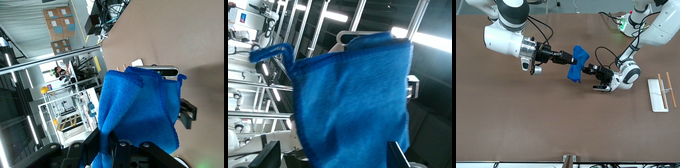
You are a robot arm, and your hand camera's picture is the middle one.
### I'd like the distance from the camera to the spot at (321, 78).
Approx. 5.8 inches

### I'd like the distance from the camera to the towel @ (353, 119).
Approx. 6.8 inches

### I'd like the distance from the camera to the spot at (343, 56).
Approx. 6.1 inches

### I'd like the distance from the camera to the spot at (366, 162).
Approx. 7.3 inches

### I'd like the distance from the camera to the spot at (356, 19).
Approx. 60.4 inches

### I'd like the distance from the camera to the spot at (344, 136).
Approx. 6.6 inches

